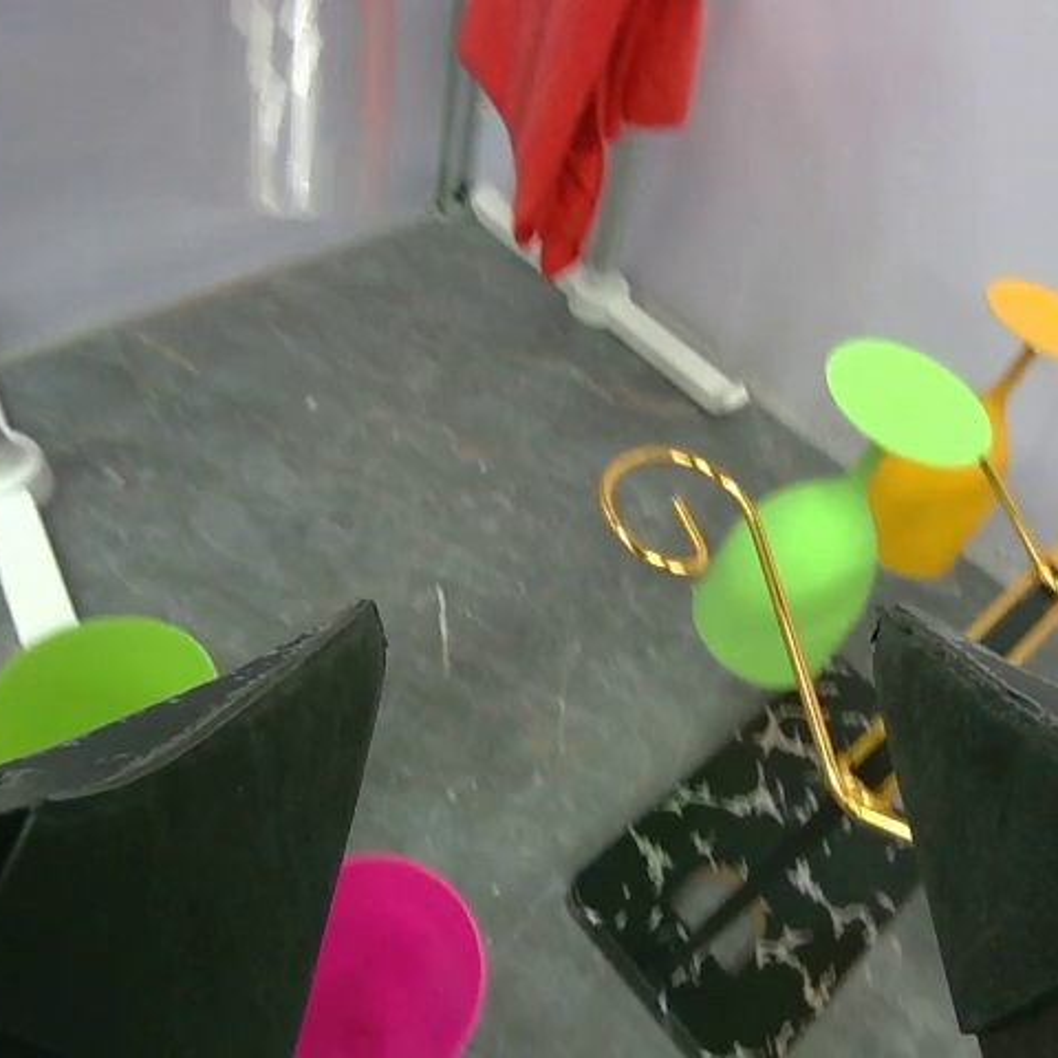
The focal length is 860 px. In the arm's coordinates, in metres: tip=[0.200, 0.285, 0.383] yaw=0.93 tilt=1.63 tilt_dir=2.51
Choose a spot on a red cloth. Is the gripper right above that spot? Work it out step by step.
Red cloth: pixel (571, 71)
Going straight down, the gripper lands at: (490, 973)
Error right in the picture ~ -0.017 m, after correcting for the viewing angle (in raw pixels, the point is right of the landing spot)
Error up in the picture ~ 0.430 m
Picture right, in the arm's axes = (cos(yaw), sin(yaw)) = (cos(0.93), sin(0.93)) = (0.598, 0.802)
Picture up, in the arm's axes = (-sin(yaw), cos(yaw)) = (-0.802, 0.598)
Move = error right * picture right + error up * picture up = -0.017 * (0.598, 0.802) + 0.430 * (-0.802, 0.598) = (-0.355, 0.244) m
Goal = tip + move = (0.200, 0.285) + (-0.355, 0.244) = (-0.155, 0.529) m
Length of the move = sqrt((-0.355)**2 + 0.244**2) = 0.431 m
Lined up (within 0.02 m)? 0.431 >= 0.02, so no
